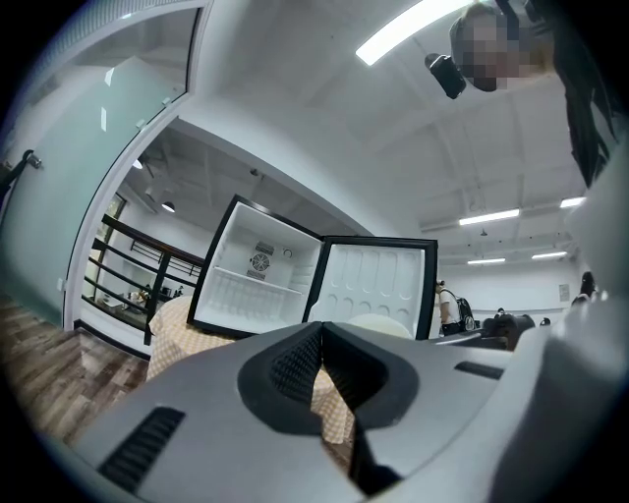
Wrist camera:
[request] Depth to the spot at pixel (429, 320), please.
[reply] ~0.3 m
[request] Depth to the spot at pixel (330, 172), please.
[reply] ~2.0 m
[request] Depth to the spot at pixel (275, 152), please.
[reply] ~1.5 m
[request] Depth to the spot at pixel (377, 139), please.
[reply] ~2.2 m
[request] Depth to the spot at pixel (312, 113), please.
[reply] ~1.9 m
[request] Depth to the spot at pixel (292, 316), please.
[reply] ~0.6 m
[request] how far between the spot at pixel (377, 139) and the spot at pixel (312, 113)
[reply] ~1.2 m
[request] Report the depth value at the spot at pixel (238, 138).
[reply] ~1.3 m
